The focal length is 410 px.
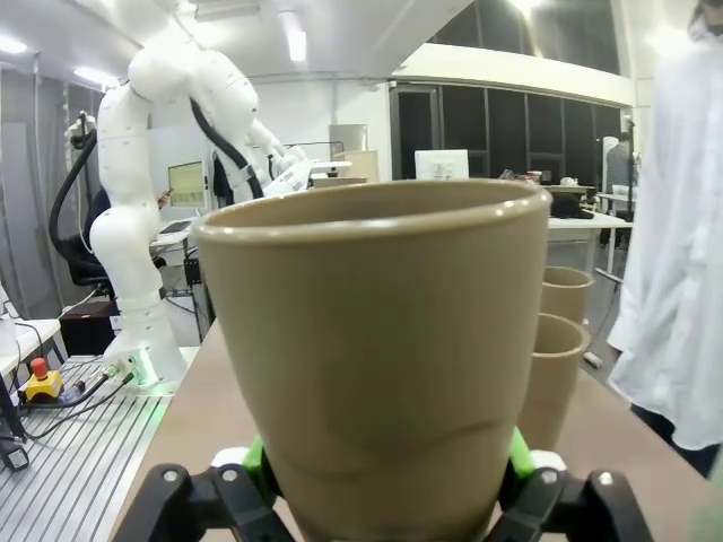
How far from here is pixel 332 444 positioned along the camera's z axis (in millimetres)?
72

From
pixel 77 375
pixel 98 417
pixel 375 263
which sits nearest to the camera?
pixel 375 263

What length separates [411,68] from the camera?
531.1 cm

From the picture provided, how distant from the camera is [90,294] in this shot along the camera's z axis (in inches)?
159.52

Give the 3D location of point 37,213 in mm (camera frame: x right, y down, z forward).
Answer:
(-3674, -789, 3491)

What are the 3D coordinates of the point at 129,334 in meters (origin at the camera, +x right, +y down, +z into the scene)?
(-0.508, 0.112, 0.779)

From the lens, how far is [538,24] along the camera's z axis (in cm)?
479.8

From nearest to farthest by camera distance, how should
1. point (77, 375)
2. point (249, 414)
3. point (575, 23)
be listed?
point (249, 414), point (77, 375), point (575, 23)

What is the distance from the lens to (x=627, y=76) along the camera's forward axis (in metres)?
4.82

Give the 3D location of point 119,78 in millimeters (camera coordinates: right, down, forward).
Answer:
(-3101, -2622, 4043)

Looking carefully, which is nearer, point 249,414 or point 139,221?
point 249,414

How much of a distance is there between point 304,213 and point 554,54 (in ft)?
21.73

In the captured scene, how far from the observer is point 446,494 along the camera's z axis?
0.08 metres

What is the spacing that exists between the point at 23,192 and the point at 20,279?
0.92 m

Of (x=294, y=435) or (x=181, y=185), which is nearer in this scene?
(x=294, y=435)

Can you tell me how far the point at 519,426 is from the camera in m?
0.30

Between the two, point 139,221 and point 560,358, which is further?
point 139,221

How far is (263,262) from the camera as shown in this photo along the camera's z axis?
61 millimetres

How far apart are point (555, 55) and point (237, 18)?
460.2cm

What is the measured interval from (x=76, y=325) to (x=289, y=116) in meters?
4.54

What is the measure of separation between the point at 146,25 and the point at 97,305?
2.54 metres

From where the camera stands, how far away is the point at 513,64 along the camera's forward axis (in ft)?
17.35

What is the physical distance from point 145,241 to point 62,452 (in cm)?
45.2
